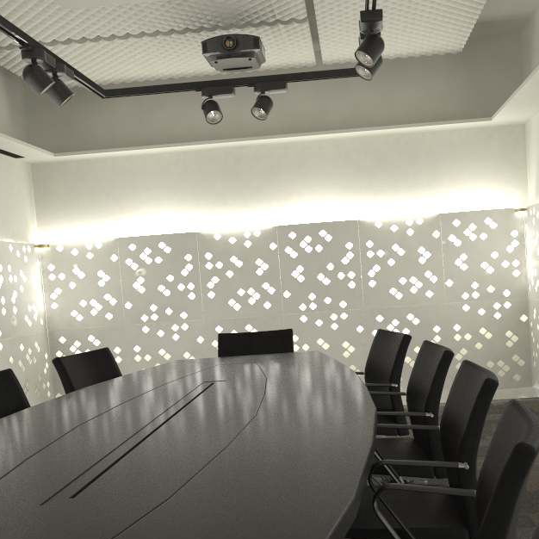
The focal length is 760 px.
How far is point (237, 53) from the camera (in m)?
4.280
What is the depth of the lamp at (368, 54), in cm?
332.7
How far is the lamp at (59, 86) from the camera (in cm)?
346.1
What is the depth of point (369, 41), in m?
3.042
